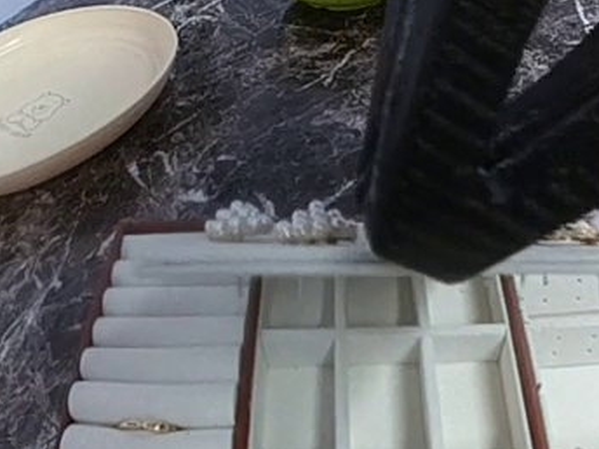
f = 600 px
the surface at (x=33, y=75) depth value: 38.3 centimeters
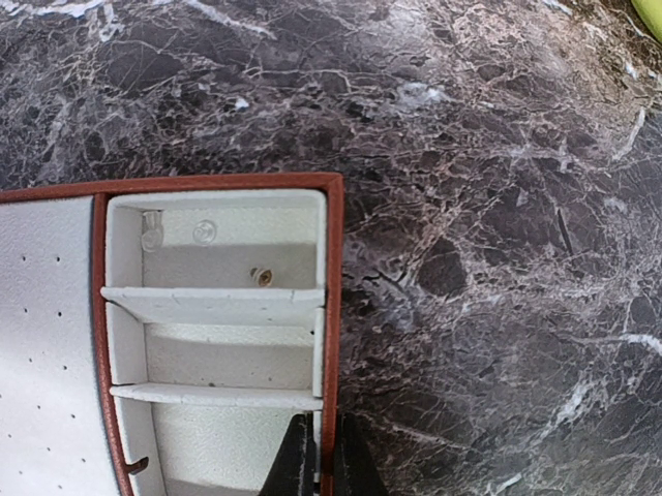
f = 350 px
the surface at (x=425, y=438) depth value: 10.0 centimeters
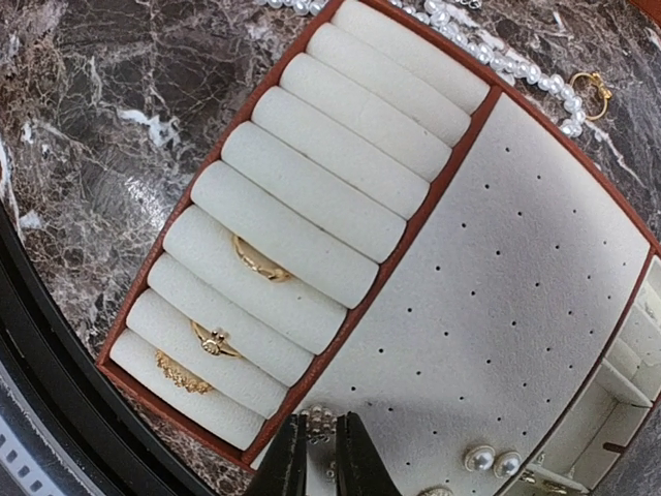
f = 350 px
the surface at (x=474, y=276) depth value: 9.8 centimeters
